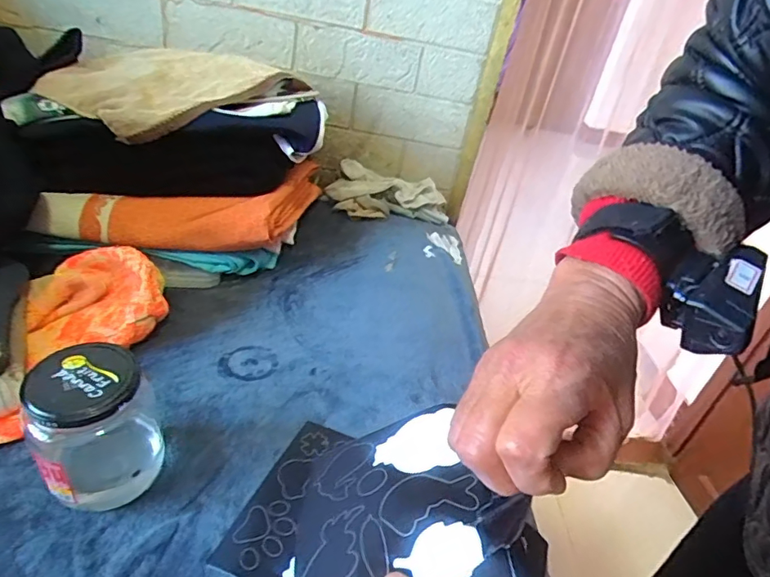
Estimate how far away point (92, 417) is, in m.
0.344
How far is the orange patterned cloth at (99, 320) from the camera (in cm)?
51.5
